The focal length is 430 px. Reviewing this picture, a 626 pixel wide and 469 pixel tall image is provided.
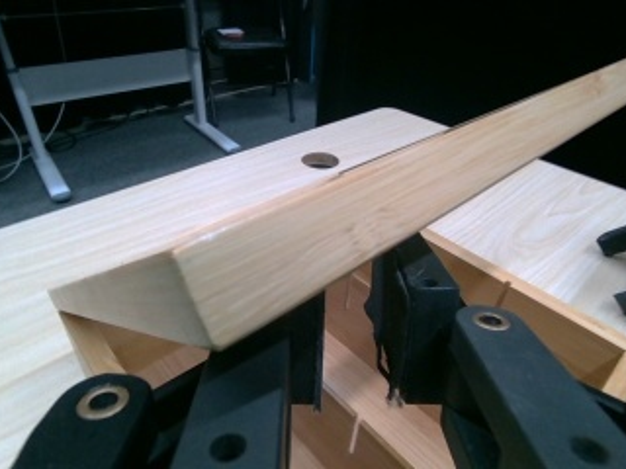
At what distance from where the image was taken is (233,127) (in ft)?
7.26

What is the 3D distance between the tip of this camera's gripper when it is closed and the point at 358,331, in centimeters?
18.3

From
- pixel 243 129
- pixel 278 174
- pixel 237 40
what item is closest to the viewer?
pixel 278 174

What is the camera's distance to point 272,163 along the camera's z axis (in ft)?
1.81

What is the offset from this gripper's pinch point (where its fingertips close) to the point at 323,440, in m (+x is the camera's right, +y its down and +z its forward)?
(-0.004, 0.098, 0.103)

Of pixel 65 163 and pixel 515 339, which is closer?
pixel 515 339

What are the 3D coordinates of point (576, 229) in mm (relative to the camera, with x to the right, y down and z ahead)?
(281, -5, 453)

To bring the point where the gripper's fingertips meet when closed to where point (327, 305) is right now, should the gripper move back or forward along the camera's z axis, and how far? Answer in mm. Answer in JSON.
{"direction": "forward", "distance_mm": 188}

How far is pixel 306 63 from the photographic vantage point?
2462mm

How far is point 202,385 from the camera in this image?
5.8cm

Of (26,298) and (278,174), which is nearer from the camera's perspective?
(26,298)

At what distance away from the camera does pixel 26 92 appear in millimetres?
1614

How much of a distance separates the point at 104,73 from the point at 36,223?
64.19 inches

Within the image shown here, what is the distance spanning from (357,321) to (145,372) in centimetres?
14.4

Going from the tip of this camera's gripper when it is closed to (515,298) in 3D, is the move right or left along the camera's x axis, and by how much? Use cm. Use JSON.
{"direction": "right", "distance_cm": 11.2}

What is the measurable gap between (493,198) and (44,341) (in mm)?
467

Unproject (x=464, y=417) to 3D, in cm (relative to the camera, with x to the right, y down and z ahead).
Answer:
(2.5, 3.1, 7.1)

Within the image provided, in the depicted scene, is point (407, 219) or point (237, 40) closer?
point (407, 219)

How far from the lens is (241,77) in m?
2.52

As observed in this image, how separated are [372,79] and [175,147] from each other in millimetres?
1026

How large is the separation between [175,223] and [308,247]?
394 millimetres

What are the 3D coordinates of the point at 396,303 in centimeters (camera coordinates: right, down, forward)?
(1.6, 1.4, 8.3)

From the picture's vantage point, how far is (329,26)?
150.7 cm

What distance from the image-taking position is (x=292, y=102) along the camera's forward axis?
2.35 m

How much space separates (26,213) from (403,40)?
1436 millimetres

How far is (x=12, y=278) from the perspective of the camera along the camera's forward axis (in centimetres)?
35.7

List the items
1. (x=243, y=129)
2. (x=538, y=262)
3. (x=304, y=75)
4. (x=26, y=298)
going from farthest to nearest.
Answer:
(x=304, y=75) → (x=243, y=129) → (x=538, y=262) → (x=26, y=298)
